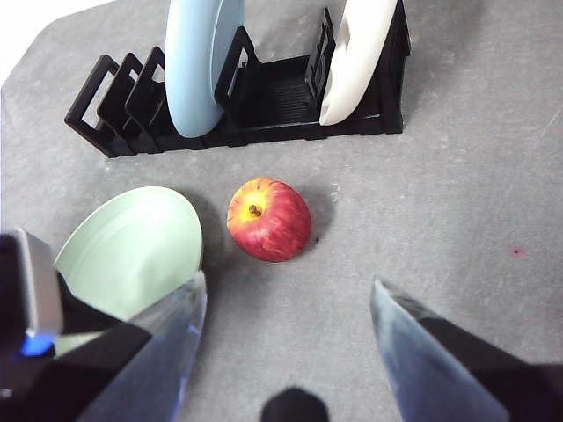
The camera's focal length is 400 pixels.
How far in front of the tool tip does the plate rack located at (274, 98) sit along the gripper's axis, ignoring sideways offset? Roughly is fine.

37 centimeters

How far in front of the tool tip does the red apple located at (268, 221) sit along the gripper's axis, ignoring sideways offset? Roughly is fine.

18 centimeters

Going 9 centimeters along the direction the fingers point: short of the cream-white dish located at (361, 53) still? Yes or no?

yes

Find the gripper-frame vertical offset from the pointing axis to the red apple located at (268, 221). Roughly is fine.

5 centimeters down

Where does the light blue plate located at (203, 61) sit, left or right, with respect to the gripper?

left

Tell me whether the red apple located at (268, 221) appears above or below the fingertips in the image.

above

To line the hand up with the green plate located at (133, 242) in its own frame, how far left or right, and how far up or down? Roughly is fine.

18 centimeters left, 13 centimeters down

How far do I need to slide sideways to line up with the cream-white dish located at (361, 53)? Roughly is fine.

5 centimeters right

